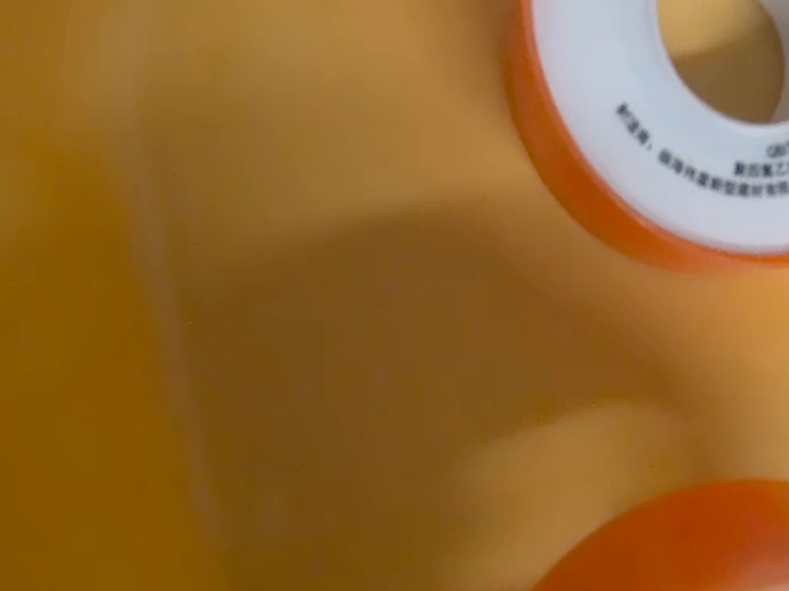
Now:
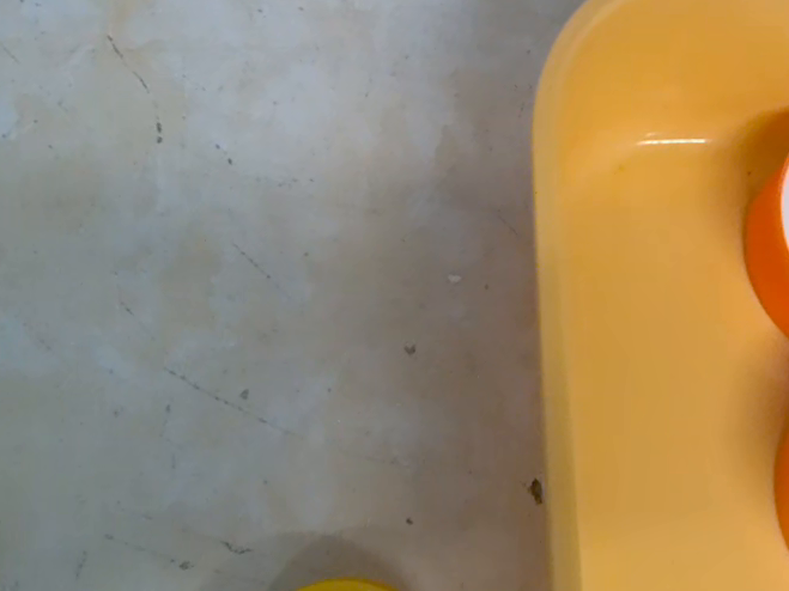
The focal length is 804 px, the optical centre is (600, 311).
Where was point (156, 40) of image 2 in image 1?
out of view
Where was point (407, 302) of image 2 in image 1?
out of view
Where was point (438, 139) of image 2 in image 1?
out of view
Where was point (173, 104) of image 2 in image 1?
out of view
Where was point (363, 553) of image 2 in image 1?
out of view
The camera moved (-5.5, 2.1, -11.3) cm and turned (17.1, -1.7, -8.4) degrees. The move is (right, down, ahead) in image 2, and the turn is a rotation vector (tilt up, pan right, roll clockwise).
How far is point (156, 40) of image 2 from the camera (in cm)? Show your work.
Same point in image 1: out of view, so can't triangulate
Estimated depth ≈ 23.5 cm
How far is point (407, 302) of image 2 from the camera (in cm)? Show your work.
Same point in image 1: out of view, so can't triangulate
Estimated depth ≈ 22.9 cm
